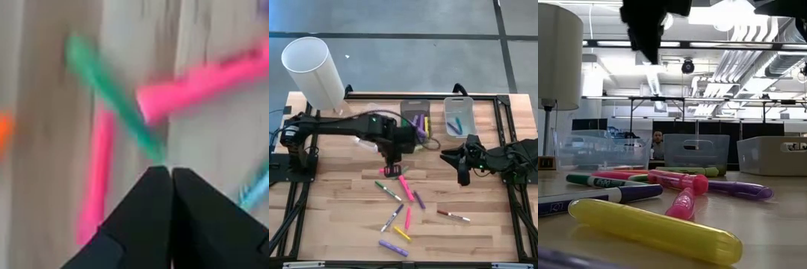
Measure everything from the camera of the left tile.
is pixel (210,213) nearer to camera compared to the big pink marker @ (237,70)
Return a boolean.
true
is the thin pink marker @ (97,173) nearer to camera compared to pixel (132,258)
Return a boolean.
false
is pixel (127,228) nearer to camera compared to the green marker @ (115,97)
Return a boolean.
true
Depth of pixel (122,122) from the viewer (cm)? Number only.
28.4
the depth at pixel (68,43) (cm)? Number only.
27.6
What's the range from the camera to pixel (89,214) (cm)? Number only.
28.8
